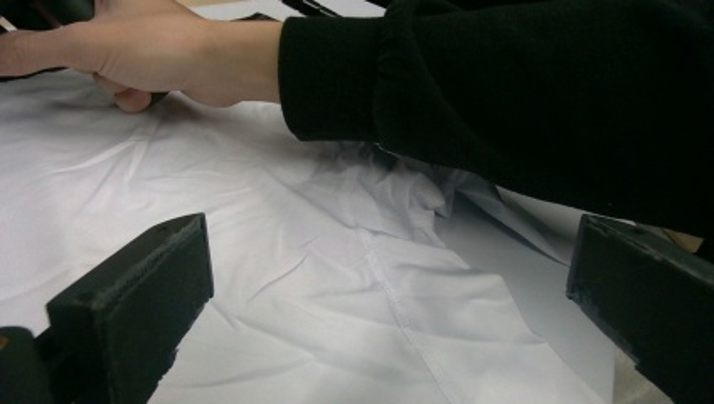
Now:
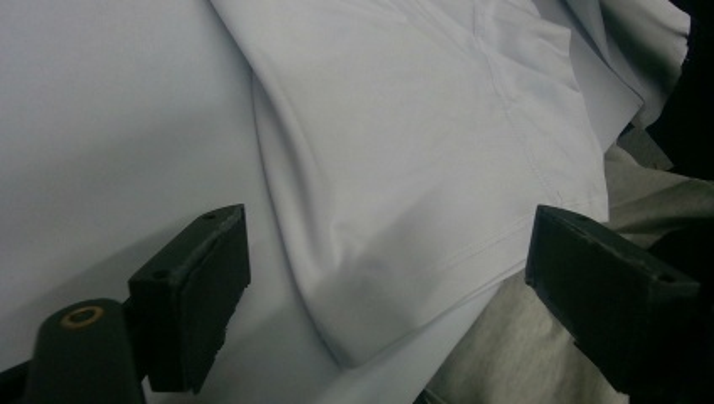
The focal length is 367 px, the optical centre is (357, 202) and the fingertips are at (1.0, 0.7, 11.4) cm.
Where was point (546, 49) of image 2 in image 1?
[483, 309]
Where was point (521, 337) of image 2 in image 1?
out of view
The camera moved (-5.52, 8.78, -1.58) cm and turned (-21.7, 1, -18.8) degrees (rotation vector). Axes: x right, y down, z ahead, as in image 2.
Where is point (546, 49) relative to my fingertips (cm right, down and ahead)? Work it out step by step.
In image 1: (483, 309)
Lens distortion: small
Without the rotation = (483, 309) rotated by (21.7, -1, 18.8) degrees = (453, 201)
Disparity in y = 201 - 49 = 152 px
Pixels from centre = 201 - 202 = -1 px
Depth = (focal length * move down - pixels from centre * move ahead) / disparity = (367 * 8.78 - (-1) * (-1.58)) / 152 = (3222.26 - 1.58) / 152 = 3220.68 / 152 = 21.2 cm
Right of the camera = (x - centre x) * depth / focal length = (546 - 357) * 21.2 / 367 = 10.9 cm
Down from the camera = (y - centre y) * depth / focal length = (49 - 202) * 21.2 / 367 = -8.8 cm
Offset = (right, down, depth) - fingertips = (10.9, -8.8, 21.2) - (1.0, 0.7, 11.4) = (9.9, -9.5, 9.8) cm
Between the fingers? no
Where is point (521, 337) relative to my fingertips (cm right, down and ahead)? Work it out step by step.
In image 1: out of view, so can't triangulate
Depth by eye ~ 23.8 cm
Right of the camera ~ 10.7 cm
Down from the camera ~ 8.9 cm
Offset = (right, down, depth) - fingertips = (10.7, 8.9, 23.8) - (1.0, 0.7, 11.4) = (9.7, 8.2, 12.4) cm
Between the fingers? no
